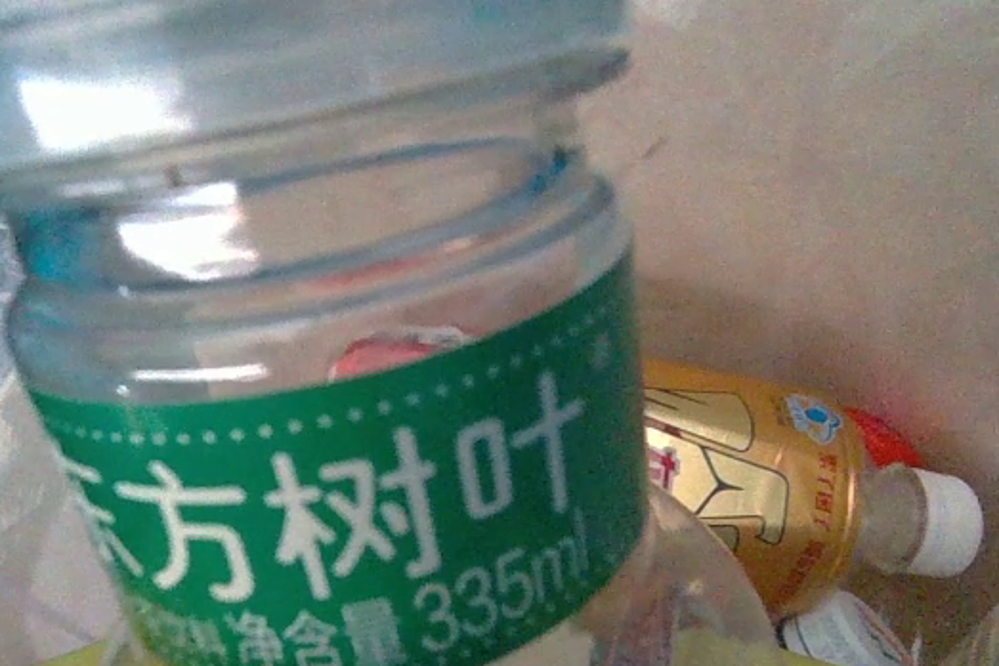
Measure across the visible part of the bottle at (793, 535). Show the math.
Real size ≈ 6.0 cm
Edge pixels: (775, 617), (825, 399)
Size in the image = √((825 − 775)² + (617 − 399)²) = 224 px
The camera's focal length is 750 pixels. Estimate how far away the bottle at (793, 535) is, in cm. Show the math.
Distance from the camera = focal length × real size ÷ size in the image = 750 × 6.0 ÷ 224 = 20.1 cm
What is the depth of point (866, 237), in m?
0.184
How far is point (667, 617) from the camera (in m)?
0.077
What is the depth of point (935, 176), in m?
0.156
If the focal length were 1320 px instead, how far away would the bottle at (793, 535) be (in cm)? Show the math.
Distance from the camera = focal length × real size ÷ size in the image = 1320 × 6.0 ÷ 224 = 35.4 cm
